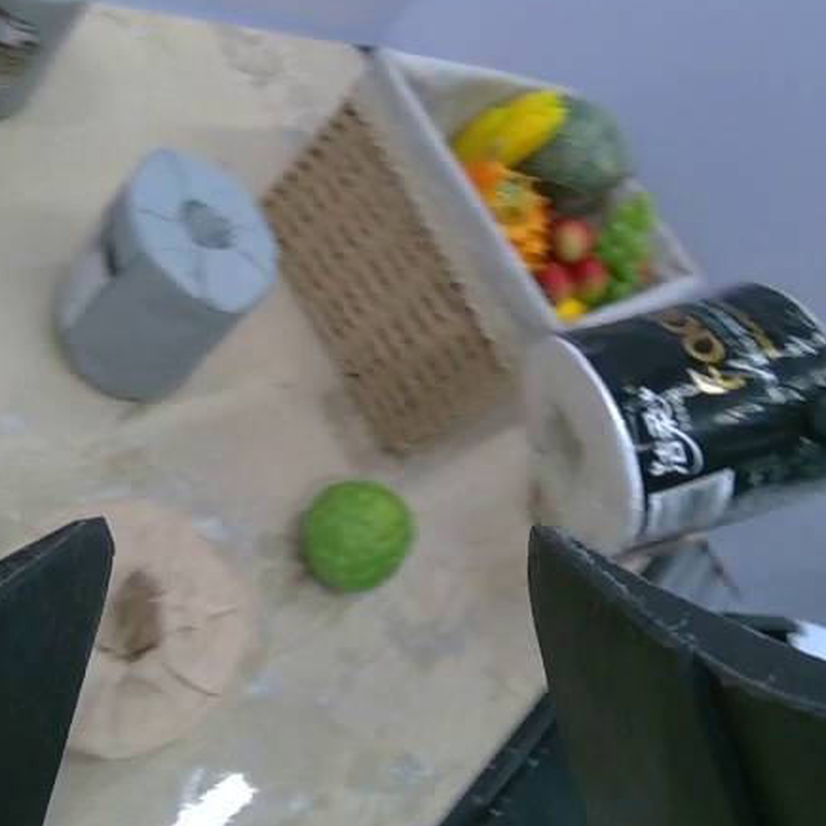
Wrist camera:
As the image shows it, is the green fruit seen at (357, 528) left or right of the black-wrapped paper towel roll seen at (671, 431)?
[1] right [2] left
[2] left
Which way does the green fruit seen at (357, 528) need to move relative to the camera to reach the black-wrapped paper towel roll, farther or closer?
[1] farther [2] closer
[2] closer
